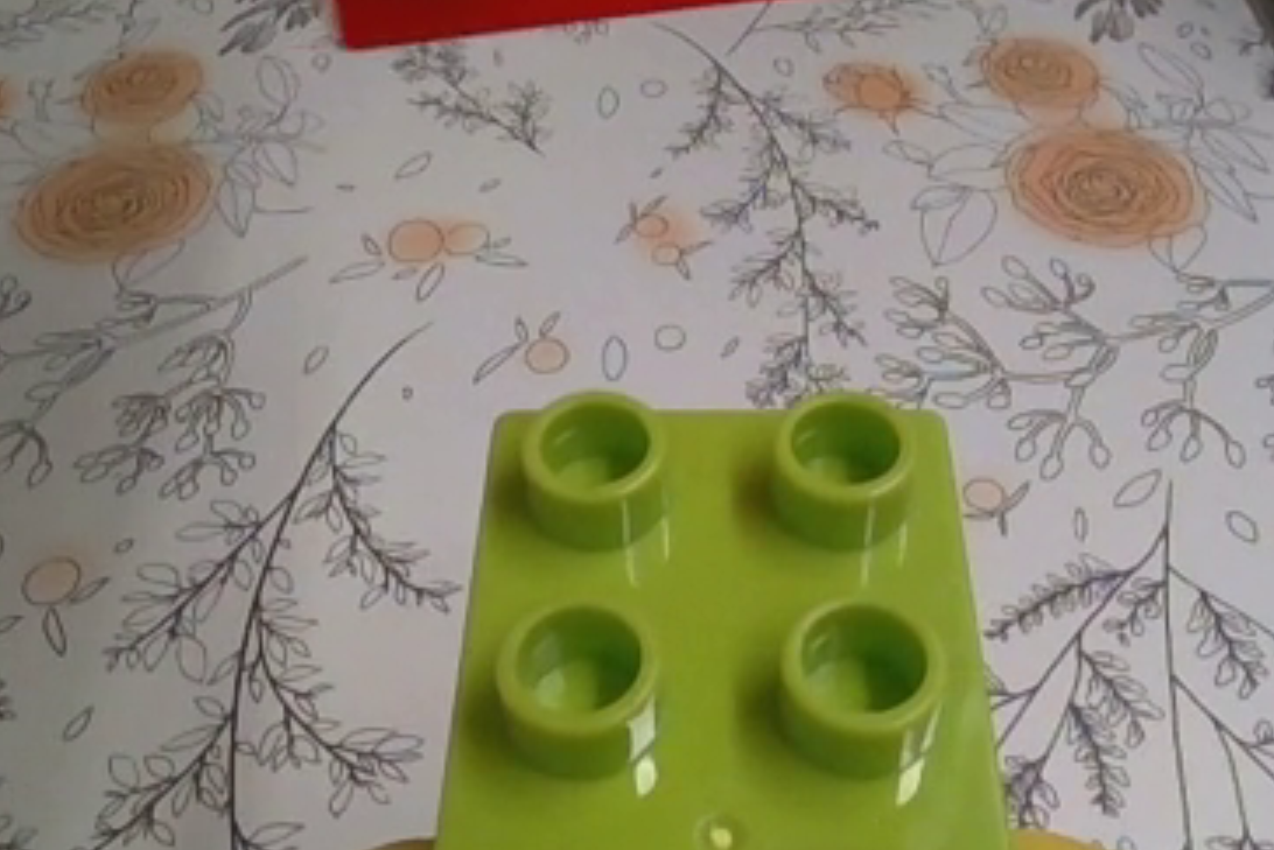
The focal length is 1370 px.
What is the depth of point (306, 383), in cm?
24.4
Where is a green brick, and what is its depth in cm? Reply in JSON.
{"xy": [726, 785], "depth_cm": 7.5}
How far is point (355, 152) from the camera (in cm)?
28.9
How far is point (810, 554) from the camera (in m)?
0.09
